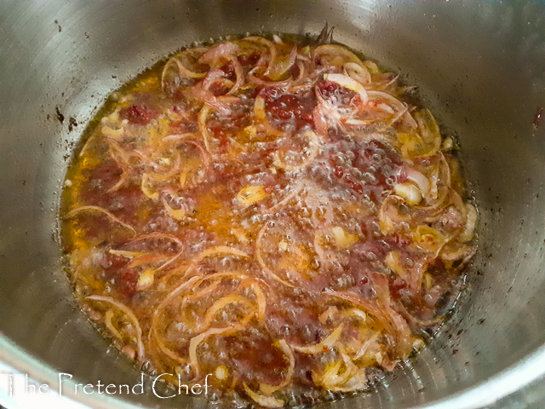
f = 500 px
From the viewpoint of this photo, the browned onion strip at column 380, row 315 is twenty-three centimetres away.
The physical length of the browned onion strip at column 380, row 315 comes to roughly five centimetres.
The camera is separated from the translucent onion slice at column 100, row 210 by twenty-six centimetres.
